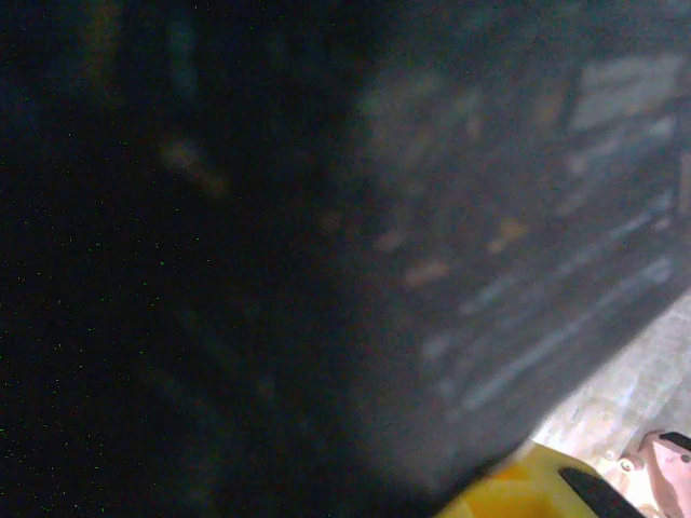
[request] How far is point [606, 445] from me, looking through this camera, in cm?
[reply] The camera is 29.0 cm from point [606, 445].
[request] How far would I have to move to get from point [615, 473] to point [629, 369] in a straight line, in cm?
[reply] Somewhere around 9.4 cm.
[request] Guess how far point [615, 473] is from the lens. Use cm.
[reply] 31.4 cm from the camera.
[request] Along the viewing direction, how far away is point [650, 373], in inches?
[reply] Maybe 12.0 in.
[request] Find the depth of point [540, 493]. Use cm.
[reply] Point [540, 493] sits about 5.7 cm away.
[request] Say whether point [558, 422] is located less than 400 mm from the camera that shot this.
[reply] yes
